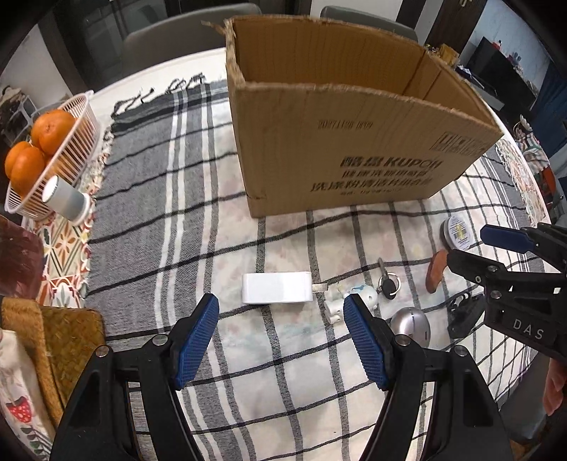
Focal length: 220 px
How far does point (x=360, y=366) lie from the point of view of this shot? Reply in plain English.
18.1cm, roughly.
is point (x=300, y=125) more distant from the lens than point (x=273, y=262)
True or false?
false
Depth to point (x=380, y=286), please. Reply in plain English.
About 20.3cm.
